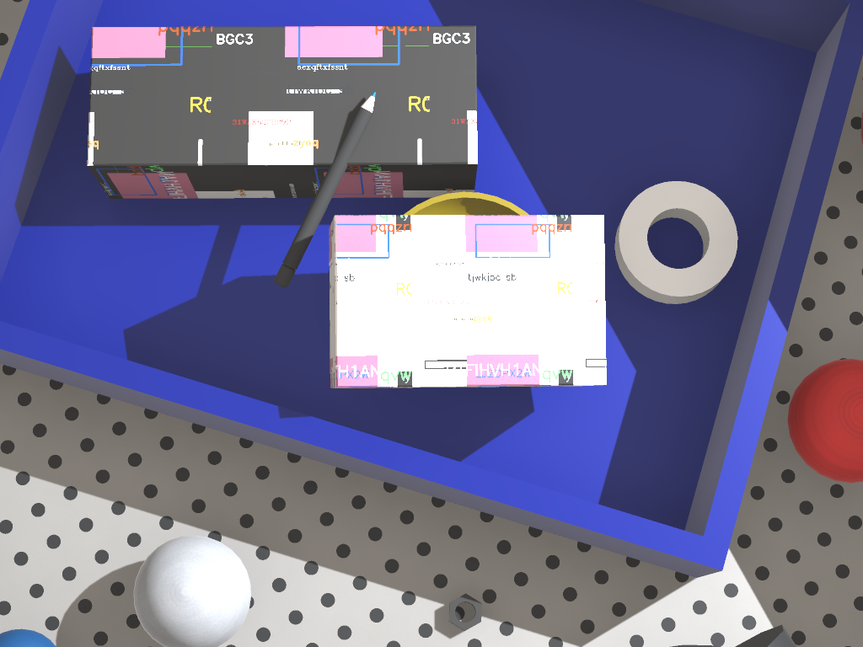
**Question:** Quick one: depth of point (x=27, y=189)? Answer in mm.
**Answer:** ~889 millimetres

**Question:** what is distance of the box at (x=281, y=110) to the camera
Answer in mm.
**Answer:** ~843 millimetres

**Question:** distance from camera to the pen at (x=324, y=193)? Answer in mm.
**Answer:** ~837 millimetres

**Question:** What's the distance from my viewpoint to point (x=613, y=50)? Answer in mm.
**Answer:** ~917 millimetres

**Question:** How far is point (x=87, y=306) from me, looking through this camera? Answer in mm.
**Answer:** ~889 millimetres

**Question:** The box at (x=281, y=110) is how far from the pen at (x=324, y=193)? Answer in mm.
**Answer:** ~47 millimetres

**Question:** How much distance separates the camera from point (x=486, y=125)? Answer in mm.
**Answer:** ~908 millimetres

**Question:** How far is point (x=149, y=628) from me, looking through this camera? Answer in mm.
**Answer:** ~819 millimetres

